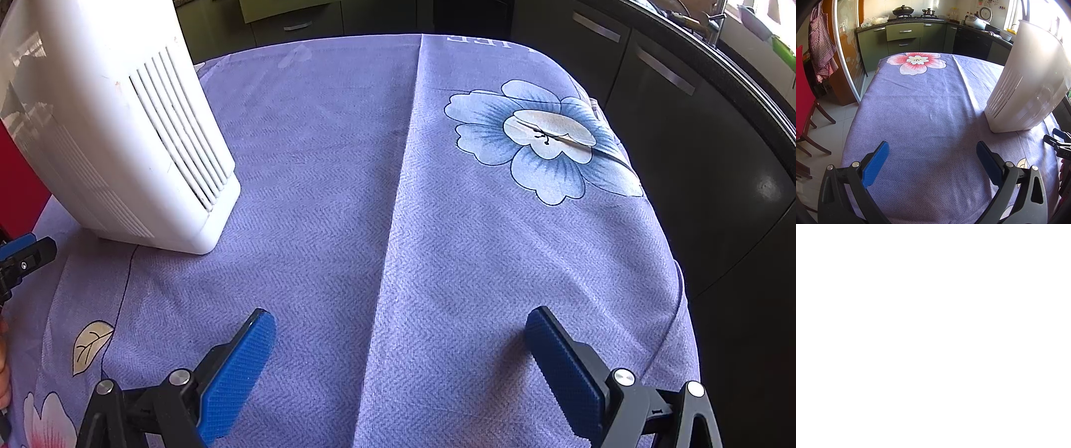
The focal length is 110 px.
1. How much distance separates the camera from the point at (958, 42)?
approx. 110.0 cm
2. If I'm looking through this camera, how far away is the table located at (927, 107)?
approx. 16.3 cm
3. What's the 3D distance the point at (953, 186) to the table located at (927, 107)?
approx. 11.8 cm
4. How much further away from here is the point at (967, 150) than the point at (953, 186)?
approx. 2.8 cm
5. How far from the camera would you say the point at (904, 89) is?
approx. 18.6 cm
6. Which one is more in the foreground, the point at (935, 90) or the point at (953, 193)?
the point at (953, 193)
7. What's the camera's distance to the point at (865, 154)?
approx. 10.7 cm
